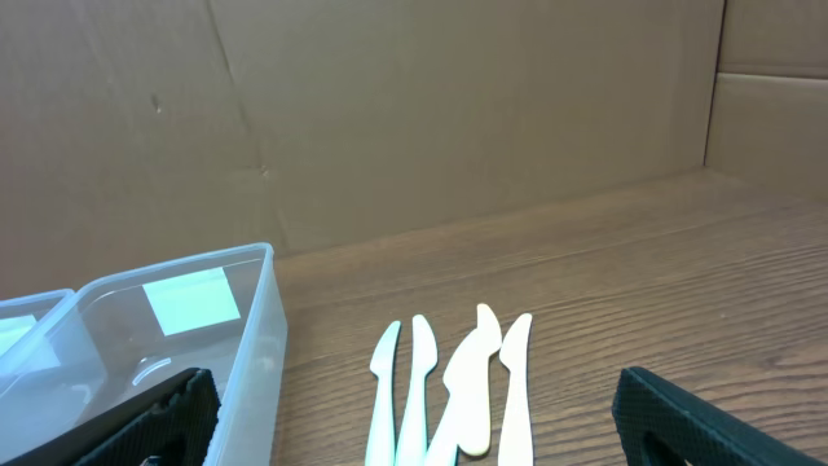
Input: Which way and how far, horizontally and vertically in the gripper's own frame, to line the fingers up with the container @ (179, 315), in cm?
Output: left: 24.5 cm, down: 19.0 cm
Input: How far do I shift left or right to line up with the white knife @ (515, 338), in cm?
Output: right: 9.4 cm
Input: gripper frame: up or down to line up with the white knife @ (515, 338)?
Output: down
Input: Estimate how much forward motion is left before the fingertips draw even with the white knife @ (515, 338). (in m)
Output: 0.234 m
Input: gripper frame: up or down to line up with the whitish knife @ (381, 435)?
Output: down
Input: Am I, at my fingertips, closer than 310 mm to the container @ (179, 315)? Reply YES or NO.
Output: NO
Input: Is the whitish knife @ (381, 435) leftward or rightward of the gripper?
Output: left
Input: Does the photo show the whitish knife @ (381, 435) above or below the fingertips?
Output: below
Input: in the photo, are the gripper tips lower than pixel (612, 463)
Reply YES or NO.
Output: NO
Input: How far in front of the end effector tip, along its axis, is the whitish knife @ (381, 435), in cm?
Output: 14.7 cm
